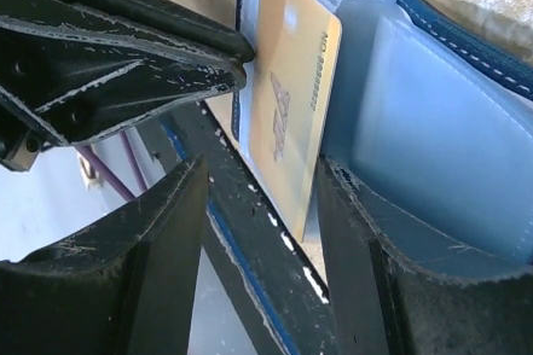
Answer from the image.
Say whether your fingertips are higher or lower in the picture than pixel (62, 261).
higher

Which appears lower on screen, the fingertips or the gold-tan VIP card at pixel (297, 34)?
the fingertips

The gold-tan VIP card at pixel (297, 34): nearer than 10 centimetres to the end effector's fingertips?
yes

